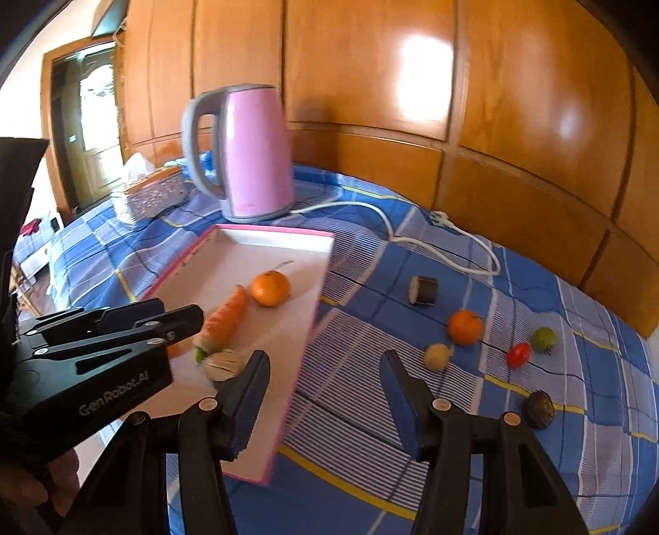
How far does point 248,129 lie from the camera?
0.317 meters

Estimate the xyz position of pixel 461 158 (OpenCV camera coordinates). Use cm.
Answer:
(25.1, -23.5, 36.8)

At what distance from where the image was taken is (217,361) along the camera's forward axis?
179mm

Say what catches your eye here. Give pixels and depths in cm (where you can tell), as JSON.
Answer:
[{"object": "avocado", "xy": [540, 409]}, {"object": "green tomato", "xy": [543, 338]}, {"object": "red tomato", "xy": [517, 353], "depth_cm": 20.3}, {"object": "pink-rimmed white tray", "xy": [288, 331], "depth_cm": 23.7}, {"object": "carrot", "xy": [224, 319], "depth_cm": 21.5}, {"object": "yellowish fruit", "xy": [437, 356], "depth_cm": 20.7}]

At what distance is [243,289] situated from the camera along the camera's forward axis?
263mm

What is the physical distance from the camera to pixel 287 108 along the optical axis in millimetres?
474

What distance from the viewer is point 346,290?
292mm

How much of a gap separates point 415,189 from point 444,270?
0.223 metres

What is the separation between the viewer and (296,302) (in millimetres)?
267

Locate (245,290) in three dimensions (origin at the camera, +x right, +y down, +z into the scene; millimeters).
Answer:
(-84, 4, 265)

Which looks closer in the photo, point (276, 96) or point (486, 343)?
point (486, 343)

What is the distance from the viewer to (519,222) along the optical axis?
1.186ft

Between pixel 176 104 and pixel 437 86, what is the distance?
82.9cm

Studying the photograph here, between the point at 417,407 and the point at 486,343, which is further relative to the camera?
the point at 486,343

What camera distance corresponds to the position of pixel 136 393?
0.208 ft

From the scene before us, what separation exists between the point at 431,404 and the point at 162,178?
603mm

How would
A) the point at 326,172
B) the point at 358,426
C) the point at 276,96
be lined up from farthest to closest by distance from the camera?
the point at 326,172, the point at 276,96, the point at 358,426

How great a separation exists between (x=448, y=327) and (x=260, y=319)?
195mm
